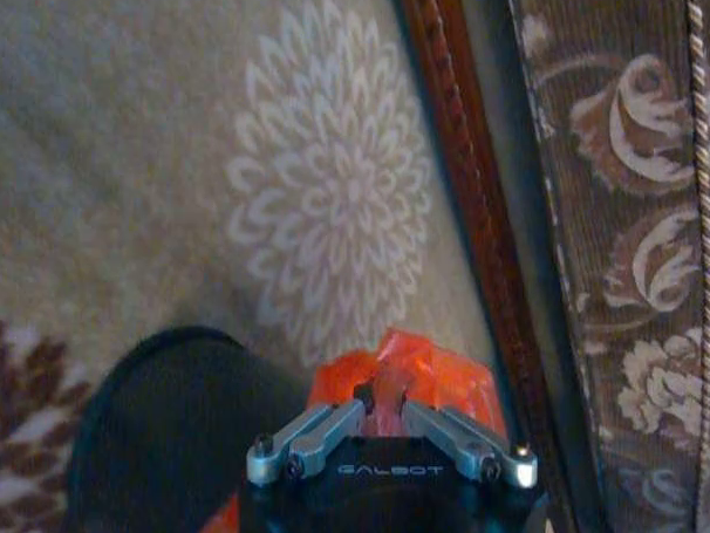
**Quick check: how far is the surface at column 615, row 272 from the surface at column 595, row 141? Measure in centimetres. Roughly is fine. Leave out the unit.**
16

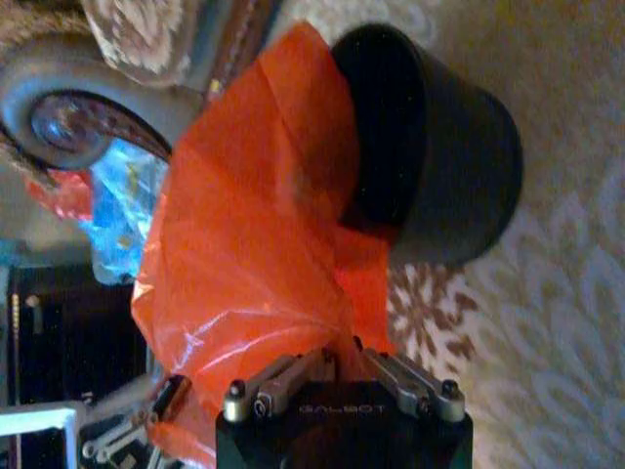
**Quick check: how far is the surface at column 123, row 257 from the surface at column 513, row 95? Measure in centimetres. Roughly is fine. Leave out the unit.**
132

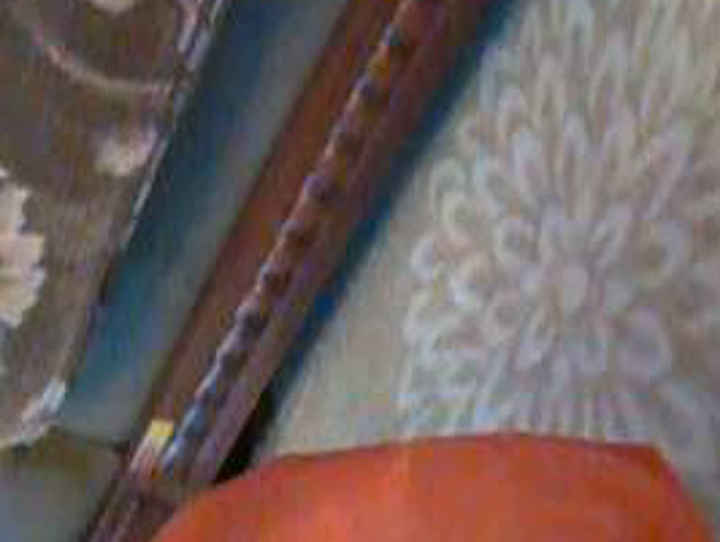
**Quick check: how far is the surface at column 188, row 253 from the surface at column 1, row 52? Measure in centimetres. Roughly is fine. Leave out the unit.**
23

